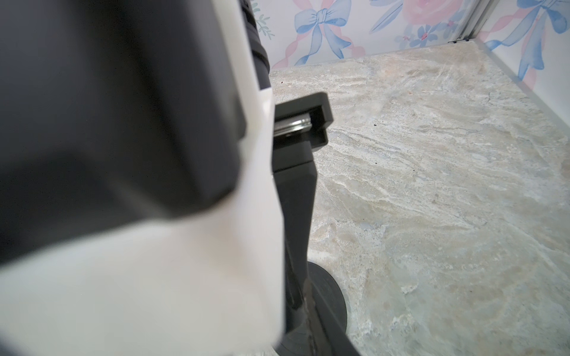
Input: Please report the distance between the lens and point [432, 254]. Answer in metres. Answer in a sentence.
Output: It's roughly 0.288m from the lens.
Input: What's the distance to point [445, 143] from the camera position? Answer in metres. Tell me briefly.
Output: Depth: 0.374m.
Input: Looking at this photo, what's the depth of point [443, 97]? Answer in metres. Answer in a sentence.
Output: Point [443, 97] sits about 0.429m away.
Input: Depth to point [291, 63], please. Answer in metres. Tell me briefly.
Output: Roughly 0.615m from the viewpoint.
